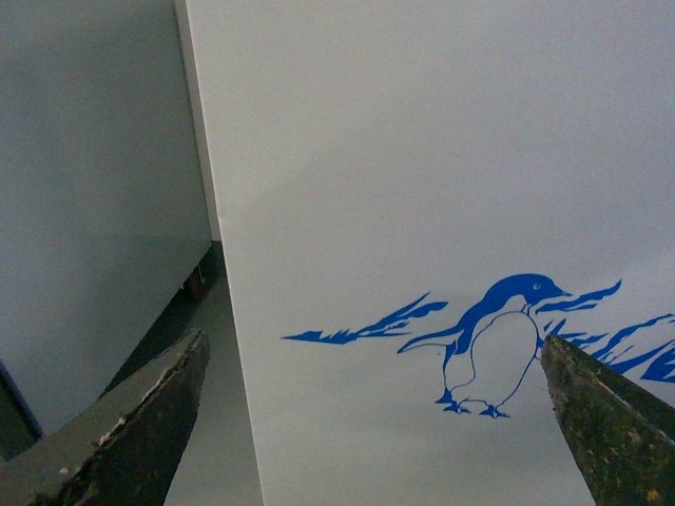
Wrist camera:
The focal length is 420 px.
my fingertips and the blue penguin at column 496, row 348: how far apart (inches)? Number only. Answer: 8.3
